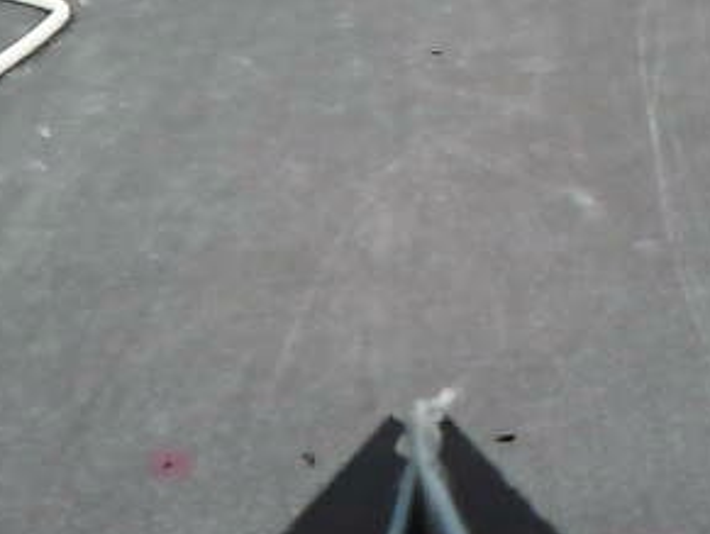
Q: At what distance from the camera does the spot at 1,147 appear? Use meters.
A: Somewhere near 0.440m.
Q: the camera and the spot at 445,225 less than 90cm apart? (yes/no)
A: yes
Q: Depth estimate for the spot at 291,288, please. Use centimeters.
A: It's 35.2cm away.
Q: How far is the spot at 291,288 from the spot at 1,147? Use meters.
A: Straight line: 0.156m.
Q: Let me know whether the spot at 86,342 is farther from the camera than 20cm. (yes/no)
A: yes
